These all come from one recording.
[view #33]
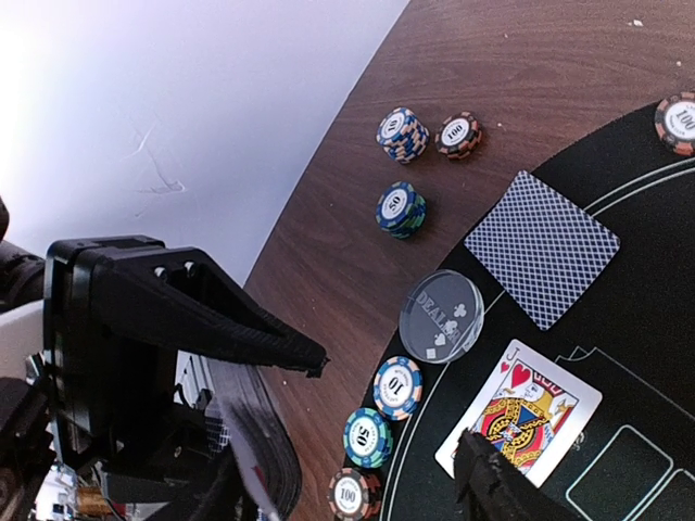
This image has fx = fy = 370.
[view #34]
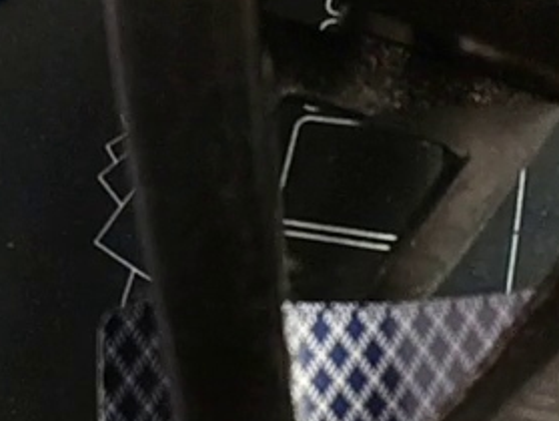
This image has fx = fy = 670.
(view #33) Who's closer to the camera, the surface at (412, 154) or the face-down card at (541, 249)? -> the face-down card at (541, 249)
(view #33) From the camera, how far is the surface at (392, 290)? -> about 279 millimeters
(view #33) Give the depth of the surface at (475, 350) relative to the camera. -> about 204 millimeters
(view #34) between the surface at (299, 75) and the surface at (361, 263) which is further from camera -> the surface at (361, 263)
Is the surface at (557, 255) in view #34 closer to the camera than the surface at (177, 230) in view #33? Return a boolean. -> true
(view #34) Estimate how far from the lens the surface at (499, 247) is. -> about 169 millimeters
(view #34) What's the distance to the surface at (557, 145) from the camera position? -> about 176 millimeters
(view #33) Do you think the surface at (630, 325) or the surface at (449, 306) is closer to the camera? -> the surface at (630, 325)
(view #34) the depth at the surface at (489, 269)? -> about 168 millimeters
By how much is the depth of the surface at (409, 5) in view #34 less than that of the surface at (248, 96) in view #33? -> 416 millimeters
